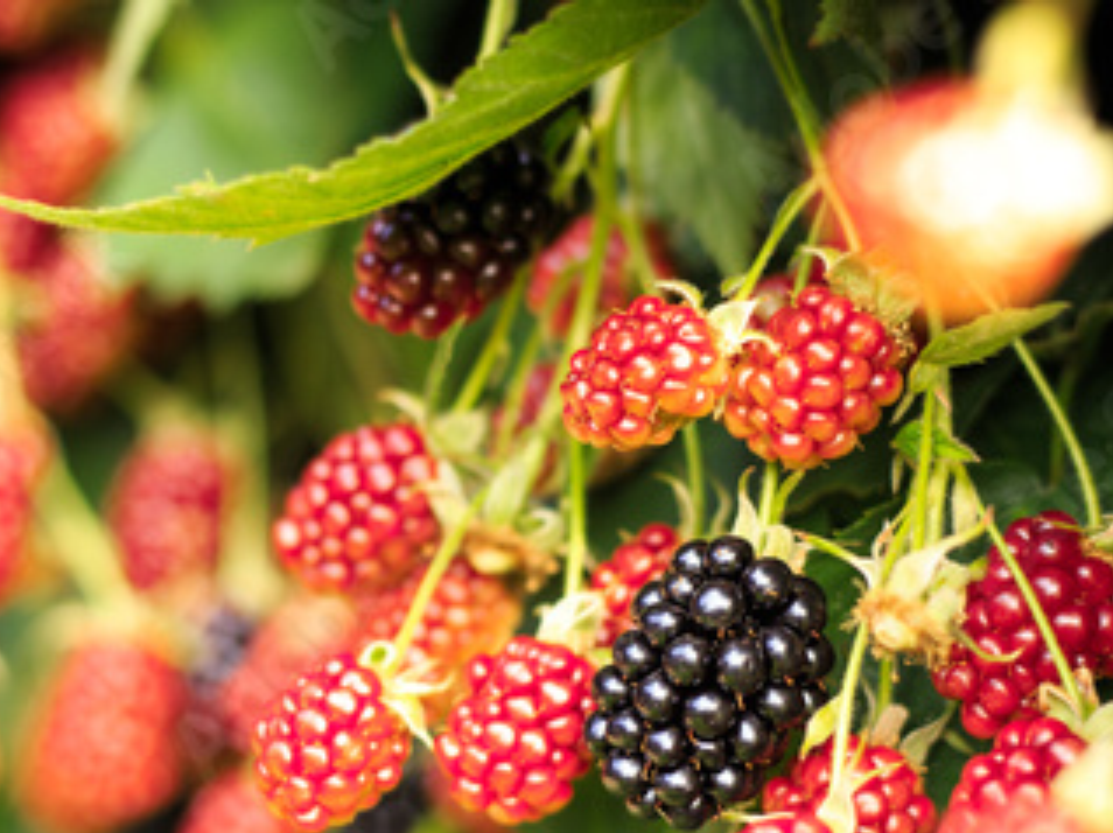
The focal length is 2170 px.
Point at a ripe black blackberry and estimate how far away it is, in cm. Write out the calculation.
Position in the image: (708, 680)
Edge pixels: (638, 813), (771, 558)
Size in pixels = sqrt((771 - 638)**2 + (813 - 558)**2) = 288 px
Real size ~ 2.4 cm
Depth = focal length * real size / size in pixels = 2170 * 2.4 / 288 = 18.1 cm
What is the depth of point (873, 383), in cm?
17.9
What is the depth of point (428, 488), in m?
0.214
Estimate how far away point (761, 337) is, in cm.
18.1
